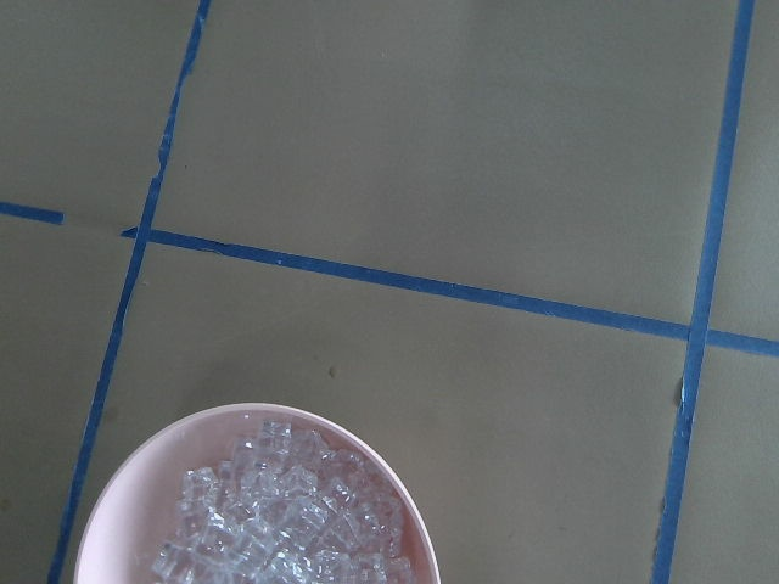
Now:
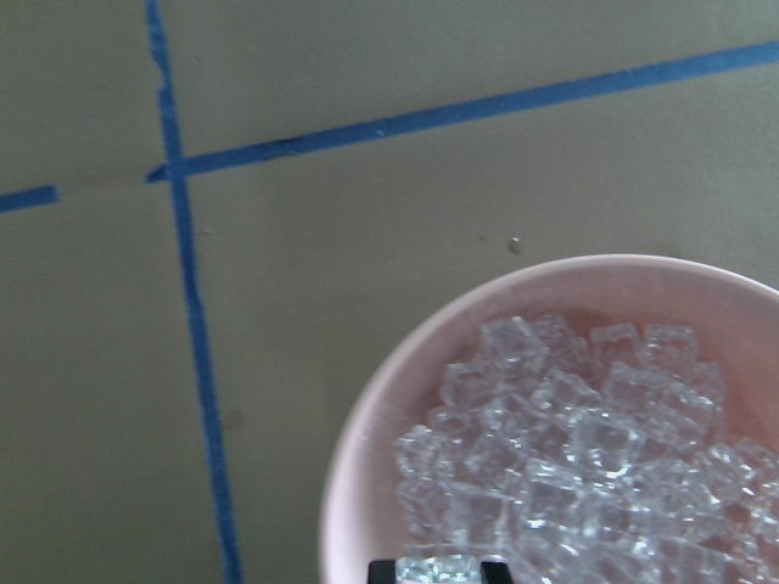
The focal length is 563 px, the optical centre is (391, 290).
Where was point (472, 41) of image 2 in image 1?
[359, 225]
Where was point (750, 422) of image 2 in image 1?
[406, 550]
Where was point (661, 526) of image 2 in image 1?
out of view
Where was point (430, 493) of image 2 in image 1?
[193, 514]
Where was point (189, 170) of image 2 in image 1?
[150, 238]
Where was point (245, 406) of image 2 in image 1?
[121, 409]
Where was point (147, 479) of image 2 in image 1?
[42, 432]
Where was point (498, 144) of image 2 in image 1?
[349, 299]
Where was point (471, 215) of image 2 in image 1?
[313, 340]
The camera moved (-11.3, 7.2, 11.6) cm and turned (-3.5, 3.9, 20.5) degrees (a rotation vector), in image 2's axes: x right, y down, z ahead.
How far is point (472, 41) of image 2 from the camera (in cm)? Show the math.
In image 1: (359, 225)
Lens distortion: small
Corrected for the turn = (359, 225) rotated by (3.5, -3.9, -20.5) degrees = (293, 212)
Disparity in x = 293 - 472 = -179 px
Pixels from centre = 293 - 391 = -98 px
Depth = (focal length × move right - pixels from centre × move ahead) / disparity = (563 × (-11.3) - (-98) × 11.6) / (-179) = (-6361.9 - (-1136.8)) / (-179) = -5225.1 / (-179) = 29.2 cm
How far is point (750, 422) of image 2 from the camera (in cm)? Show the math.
In image 1: (406, 550)
Lens distortion: small
Corrected for the turn = (406, 550) rotated by (3.5, -3.9, -20.5) degrees = (450, 495)
Disparity in x = 450 - 750 = -300 px
Pixels from centre = 450 - 391 = 59 px
Depth = (focal length × move right - pixels from centre × move ahead) / disparity = (563 × (-11.3) - 59 × 11.6) / (-300) = (-6361.9 - 684.4) / (-300) = -7046.3 / (-300) = 23.5 cm
